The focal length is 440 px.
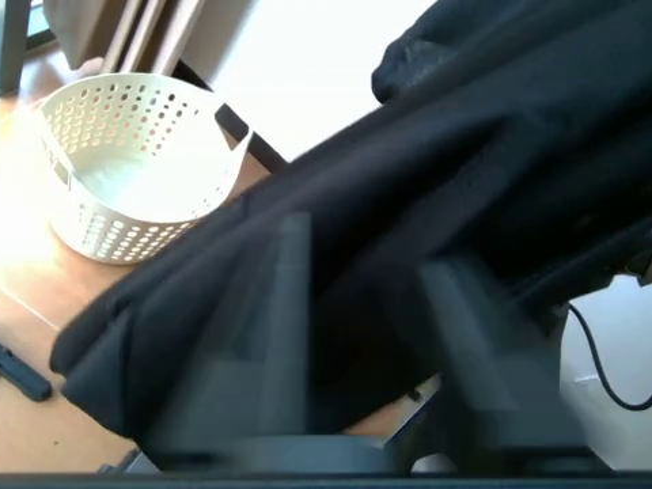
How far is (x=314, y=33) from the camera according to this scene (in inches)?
45.77

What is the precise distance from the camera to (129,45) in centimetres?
114.7

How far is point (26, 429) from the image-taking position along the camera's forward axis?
84.2 centimetres

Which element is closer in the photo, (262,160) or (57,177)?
(57,177)

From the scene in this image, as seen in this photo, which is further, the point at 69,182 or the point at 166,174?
the point at 166,174

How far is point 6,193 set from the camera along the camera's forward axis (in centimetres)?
101.2

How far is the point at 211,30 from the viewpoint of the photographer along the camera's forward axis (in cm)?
126.7

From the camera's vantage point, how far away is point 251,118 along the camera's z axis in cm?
141.3

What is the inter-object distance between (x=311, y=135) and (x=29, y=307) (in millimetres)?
874

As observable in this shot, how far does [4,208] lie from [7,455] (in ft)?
1.755

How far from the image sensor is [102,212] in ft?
2.688

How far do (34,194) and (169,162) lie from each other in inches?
12.90

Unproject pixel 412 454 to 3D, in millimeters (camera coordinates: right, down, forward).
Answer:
(73, 177, 369)

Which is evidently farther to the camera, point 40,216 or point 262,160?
point 262,160

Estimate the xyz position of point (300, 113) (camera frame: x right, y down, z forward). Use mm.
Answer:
(-77, -399, 1328)

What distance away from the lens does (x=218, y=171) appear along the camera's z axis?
1.094 metres

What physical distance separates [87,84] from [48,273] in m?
0.431

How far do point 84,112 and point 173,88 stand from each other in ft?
0.662

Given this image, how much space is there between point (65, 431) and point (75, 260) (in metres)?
0.385

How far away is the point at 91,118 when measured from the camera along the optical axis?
1.015m

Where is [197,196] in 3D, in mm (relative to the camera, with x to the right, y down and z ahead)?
(-336, -127, 1144)
